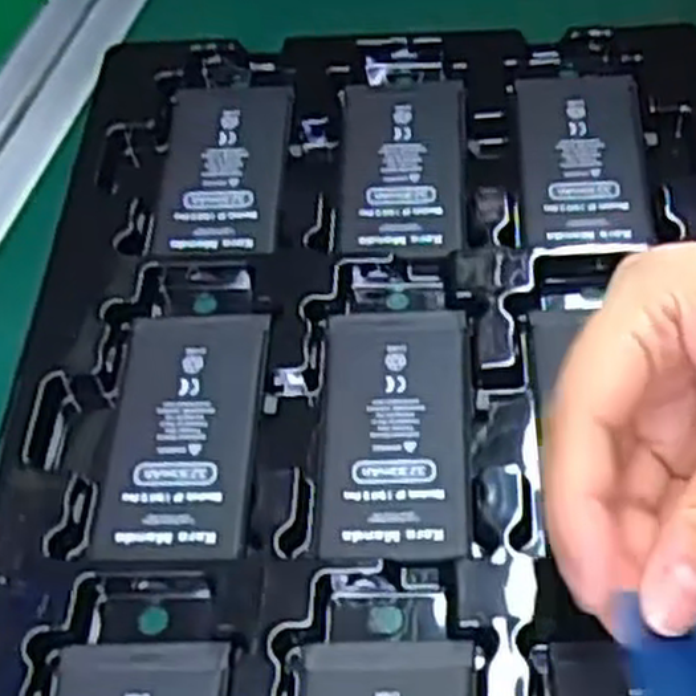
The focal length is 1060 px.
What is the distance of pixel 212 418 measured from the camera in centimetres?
31.6

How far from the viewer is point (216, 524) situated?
0.968 feet

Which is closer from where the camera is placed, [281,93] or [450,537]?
[450,537]

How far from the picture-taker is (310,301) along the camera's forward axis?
33.3cm

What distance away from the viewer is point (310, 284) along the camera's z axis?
0.34 m

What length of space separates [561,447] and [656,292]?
43mm

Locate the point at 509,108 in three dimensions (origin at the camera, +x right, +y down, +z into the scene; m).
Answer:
(0.060, -0.088, 0.388)

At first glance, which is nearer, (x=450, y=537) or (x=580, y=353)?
(x=580, y=353)

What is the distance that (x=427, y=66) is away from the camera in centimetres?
40.9

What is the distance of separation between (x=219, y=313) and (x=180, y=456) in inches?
2.14

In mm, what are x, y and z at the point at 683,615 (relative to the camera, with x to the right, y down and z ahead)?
(72, 58, 220)

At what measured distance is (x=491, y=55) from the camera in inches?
15.65

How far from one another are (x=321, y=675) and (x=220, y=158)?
0.19 m

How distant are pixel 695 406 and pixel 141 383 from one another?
168mm

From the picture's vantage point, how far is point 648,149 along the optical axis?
36.5cm

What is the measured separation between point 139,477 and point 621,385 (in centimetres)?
14.5

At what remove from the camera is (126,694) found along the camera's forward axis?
10.58 inches

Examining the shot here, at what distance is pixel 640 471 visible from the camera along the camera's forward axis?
264 millimetres

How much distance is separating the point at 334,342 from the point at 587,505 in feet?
0.41

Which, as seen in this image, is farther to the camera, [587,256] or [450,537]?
[587,256]

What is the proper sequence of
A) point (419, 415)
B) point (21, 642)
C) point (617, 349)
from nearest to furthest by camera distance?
point (617, 349) < point (21, 642) < point (419, 415)

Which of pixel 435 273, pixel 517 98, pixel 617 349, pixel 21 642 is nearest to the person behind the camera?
pixel 617 349

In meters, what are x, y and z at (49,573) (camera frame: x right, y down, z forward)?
(-0.079, 0.060, 0.287)
